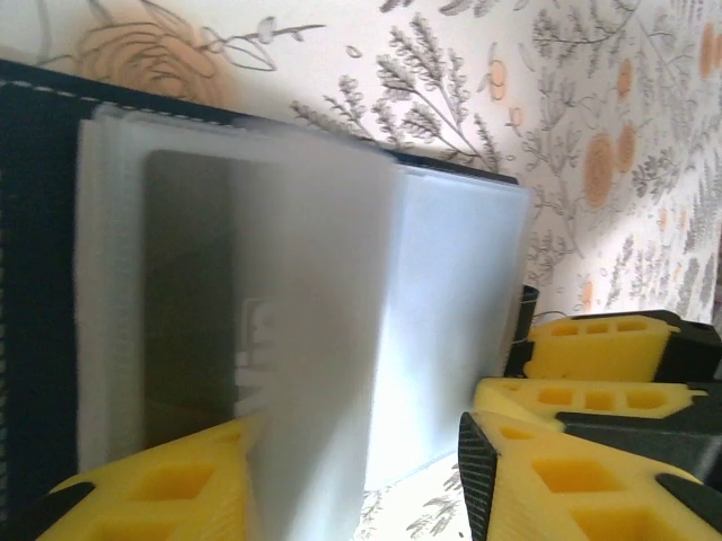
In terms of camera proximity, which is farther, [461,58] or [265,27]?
[461,58]

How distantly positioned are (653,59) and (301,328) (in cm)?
28.3

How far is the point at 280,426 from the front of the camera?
4.33 inches

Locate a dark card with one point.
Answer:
(186, 293)

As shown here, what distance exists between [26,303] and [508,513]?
0.275 ft

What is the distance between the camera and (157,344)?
87 millimetres

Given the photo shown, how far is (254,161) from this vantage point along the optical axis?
0.327 ft

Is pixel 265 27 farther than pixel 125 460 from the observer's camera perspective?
Yes

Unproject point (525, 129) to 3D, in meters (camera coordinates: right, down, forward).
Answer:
(0.064, -0.057, 0.175)

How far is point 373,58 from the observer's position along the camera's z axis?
0.118m

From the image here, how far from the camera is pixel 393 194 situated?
128mm

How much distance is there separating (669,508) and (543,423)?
70mm

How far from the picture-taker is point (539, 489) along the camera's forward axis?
61mm

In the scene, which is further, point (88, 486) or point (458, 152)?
point (458, 152)

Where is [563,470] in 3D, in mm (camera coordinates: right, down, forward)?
(32, 32, 70)

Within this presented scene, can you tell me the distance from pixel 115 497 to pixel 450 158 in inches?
5.00

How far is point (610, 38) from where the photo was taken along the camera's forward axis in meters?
0.219

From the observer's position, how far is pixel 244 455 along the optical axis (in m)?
0.071
